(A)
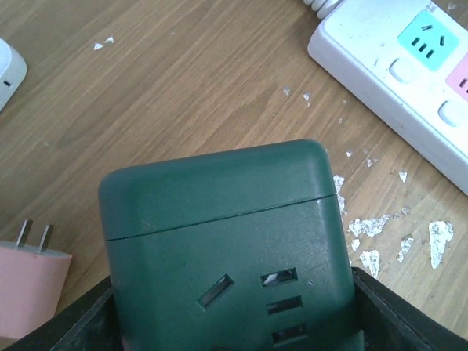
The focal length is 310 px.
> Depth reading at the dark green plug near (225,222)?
Approx. 7.2 cm.
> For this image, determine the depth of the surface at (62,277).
Approx. 17.5 cm.
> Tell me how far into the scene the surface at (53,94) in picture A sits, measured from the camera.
Approx. 20.7 cm.
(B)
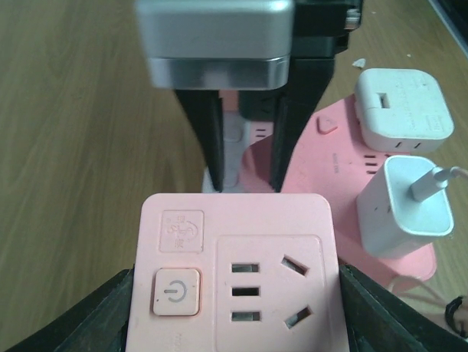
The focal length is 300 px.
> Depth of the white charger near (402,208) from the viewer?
Approx. 14.3 cm.
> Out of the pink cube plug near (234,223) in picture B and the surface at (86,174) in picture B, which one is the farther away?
The surface at (86,174) in picture B.
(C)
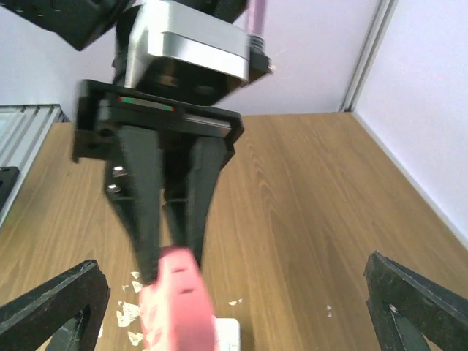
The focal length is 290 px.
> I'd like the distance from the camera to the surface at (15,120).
Approx. 60.9 cm.
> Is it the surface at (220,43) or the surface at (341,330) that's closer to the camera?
The surface at (220,43).
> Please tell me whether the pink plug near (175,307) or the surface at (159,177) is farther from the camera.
The surface at (159,177).
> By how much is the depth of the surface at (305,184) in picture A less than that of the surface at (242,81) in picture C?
4.8 cm.
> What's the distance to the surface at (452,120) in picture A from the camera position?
Approx. 19.3 cm.
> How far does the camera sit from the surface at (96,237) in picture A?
Approx. 19.2 cm.
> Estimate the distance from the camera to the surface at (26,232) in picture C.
Approx. 41.4 cm.
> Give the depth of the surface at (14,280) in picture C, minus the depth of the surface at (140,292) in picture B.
28.0 cm.
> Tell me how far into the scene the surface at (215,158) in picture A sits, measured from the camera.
Approx. 7.6 cm.
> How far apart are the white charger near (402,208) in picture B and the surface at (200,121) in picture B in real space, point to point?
Approx. 10.8 cm.
